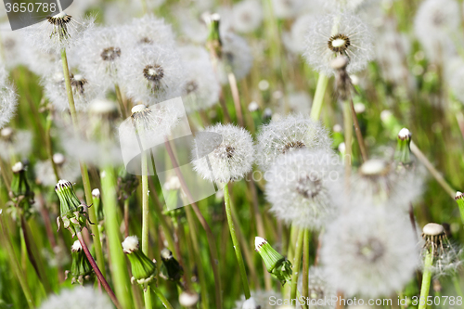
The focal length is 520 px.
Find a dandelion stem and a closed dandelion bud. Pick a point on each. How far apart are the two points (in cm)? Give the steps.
Dandelion stem: pixel (83, 165), depth ~ 32.5 cm
Closed dandelion bud: pixel (70, 208), depth ~ 30.1 cm
Offset in the image plane ~ 2.4 cm
Depth offset = 32.5 - 30.1 = 2.4 cm
Distance = sqrt(offset in the image plane**2 + depth offset**2) = sqrt(2.4**2 + 2.4**2) = 3.4 cm
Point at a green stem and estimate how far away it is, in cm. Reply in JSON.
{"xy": [236, 241], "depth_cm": 32.0}
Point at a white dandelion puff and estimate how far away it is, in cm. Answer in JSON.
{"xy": [369, 251], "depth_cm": 24.4}
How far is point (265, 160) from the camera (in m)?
0.334
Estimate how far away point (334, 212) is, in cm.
27.9
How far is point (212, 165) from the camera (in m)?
0.322
